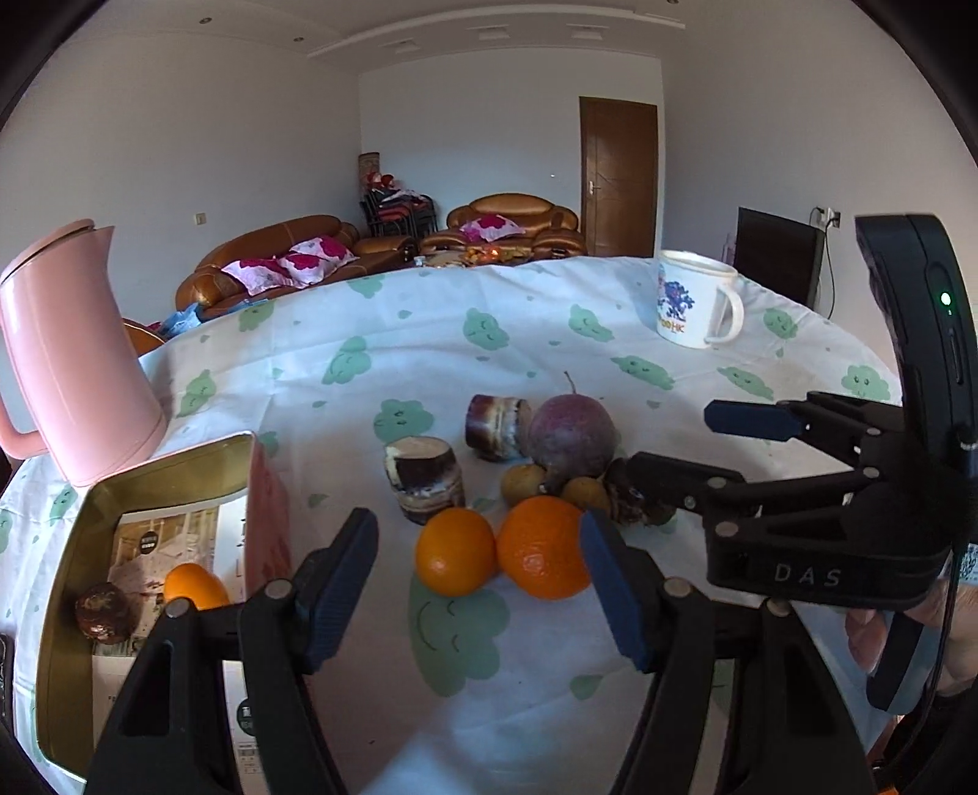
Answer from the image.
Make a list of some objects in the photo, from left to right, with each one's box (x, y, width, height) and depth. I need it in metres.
1. orange fruit: [163, 563, 67, 47]; 0.121 m
2. brown leather sofa: [175, 215, 242, 102]; 1.821 m
3. pink and white pillow: [222, 237, 136, 59]; 2.294 m
4. sugarcane piece: [384, 437, 82, 88]; 0.175 m
5. orange fruit: [415, 507, 82, 90]; 0.145 m
6. brown leather sofa: [421, 193, 166, 67]; 3.165 m
7. pink and white pillow: [460, 215, 66, 28]; 3.118 m
8. sugarcane piece: [465, 394, 67, 68]; 0.217 m
9. orange fruit: [497, 495, 93, 105]; 0.138 m
10. small brown fruit: [501, 464, 45, 44]; 0.189 m
11. small brown fruit: [561, 477, 50, 37]; 0.176 m
12. brown wooden door: [581, 97, 78, 160]; 3.083 m
13. white mug: [657, 251, 88, 98]; 0.328 m

